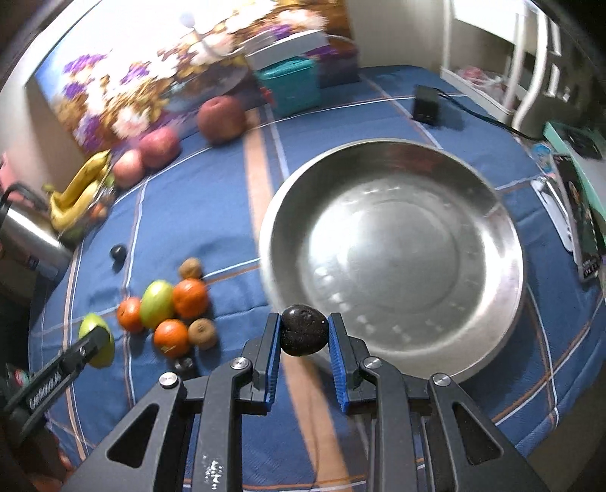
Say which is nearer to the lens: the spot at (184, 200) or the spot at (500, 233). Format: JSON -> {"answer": "spot at (500, 233)"}
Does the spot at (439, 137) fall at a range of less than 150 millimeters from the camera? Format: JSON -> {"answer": false}
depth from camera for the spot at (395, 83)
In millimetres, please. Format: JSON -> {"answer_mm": 320}
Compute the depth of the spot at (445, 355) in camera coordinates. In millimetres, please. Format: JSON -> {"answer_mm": 142}
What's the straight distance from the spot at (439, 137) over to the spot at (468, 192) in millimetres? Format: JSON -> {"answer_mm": 112}
